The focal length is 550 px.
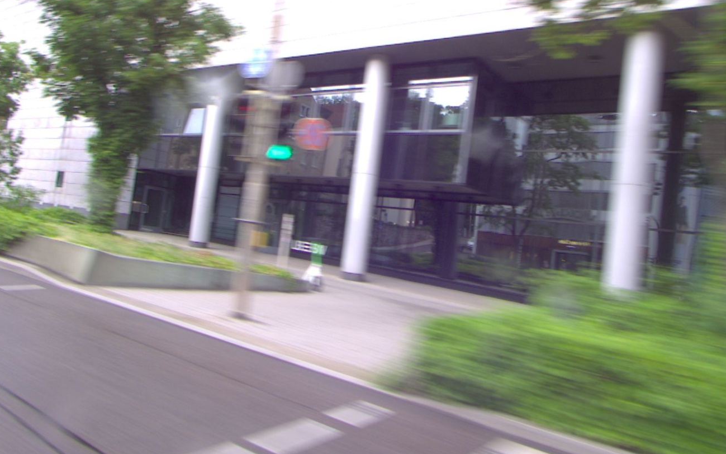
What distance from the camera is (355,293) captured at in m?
13.5

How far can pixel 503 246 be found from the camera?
1699cm

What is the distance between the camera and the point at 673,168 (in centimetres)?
1668

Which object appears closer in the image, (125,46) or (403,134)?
(125,46)

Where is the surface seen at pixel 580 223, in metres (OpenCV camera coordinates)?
(6.25, -0.11, 15.62)

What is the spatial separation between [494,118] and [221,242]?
525 inches

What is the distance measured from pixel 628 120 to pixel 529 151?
185 inches

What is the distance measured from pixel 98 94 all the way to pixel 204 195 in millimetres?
7721

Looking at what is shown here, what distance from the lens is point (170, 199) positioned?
1081 inches

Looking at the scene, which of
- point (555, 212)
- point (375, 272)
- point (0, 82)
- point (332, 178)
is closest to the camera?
point (555, 212)

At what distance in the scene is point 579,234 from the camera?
51.3 feet

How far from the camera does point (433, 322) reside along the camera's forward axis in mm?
10268

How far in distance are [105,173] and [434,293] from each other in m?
9.28

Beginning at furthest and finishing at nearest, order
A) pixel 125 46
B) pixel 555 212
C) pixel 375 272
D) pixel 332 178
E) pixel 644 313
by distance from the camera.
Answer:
pixel 375 272, pixel 332 178, pixel 555 212, pixel 125 46, pixel 644 313

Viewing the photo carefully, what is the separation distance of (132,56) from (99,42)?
704mm

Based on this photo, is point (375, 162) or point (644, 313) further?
point (375, 162)

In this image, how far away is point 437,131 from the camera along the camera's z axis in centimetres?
1607

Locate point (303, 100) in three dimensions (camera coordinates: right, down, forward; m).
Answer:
(-2.40, -4.98, 22.65)

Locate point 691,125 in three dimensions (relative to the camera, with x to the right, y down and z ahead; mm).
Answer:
(8686, -2580, 14253)

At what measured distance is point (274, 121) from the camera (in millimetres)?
7295

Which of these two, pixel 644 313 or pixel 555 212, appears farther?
pixel 555 212

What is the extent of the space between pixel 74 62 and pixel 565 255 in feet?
44.9

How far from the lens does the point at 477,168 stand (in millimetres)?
16159
